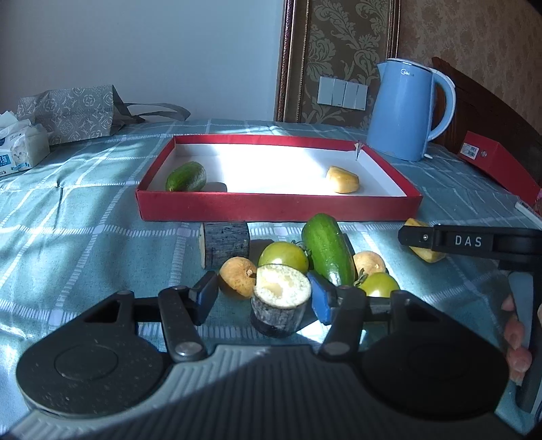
Determine whether the spot at (x=111, y=55) is positioned at a distance of less than 9.3 in from the camera. Answer: No.
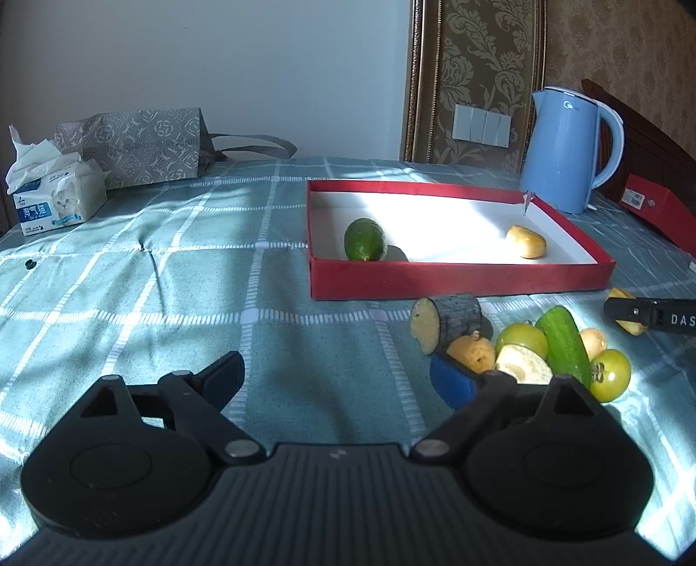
Determine whether the spot at (x=177, y=383) is positioned at a distance of less than 2 in from the camera. Answer: No.
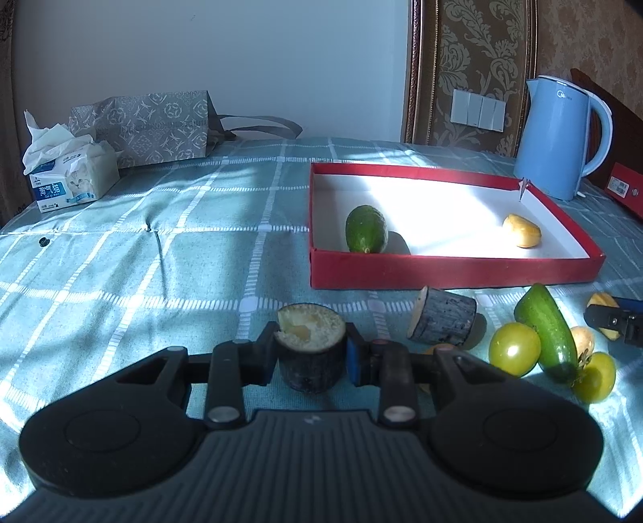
Determine whether the spot at (x=408, y=245) is positioned at a distance of less than 20 in from the camera. Answer: Yes.
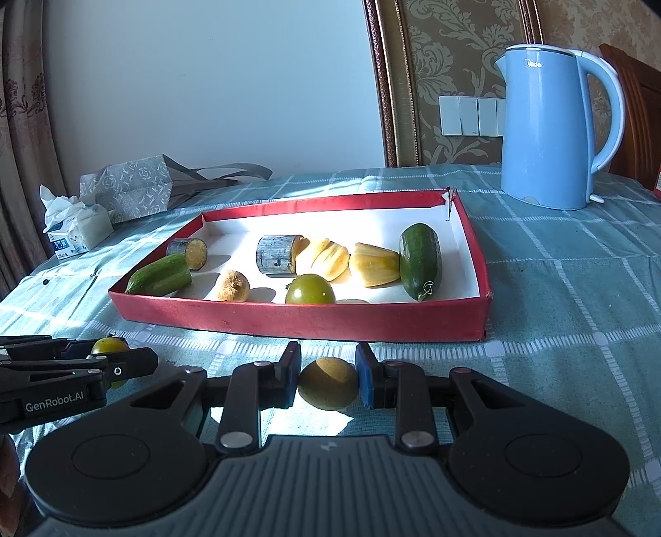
Determine whether the spot at (x=139, y=88) is positioned at a distance of less than 10 in from the camera. Answer: No.
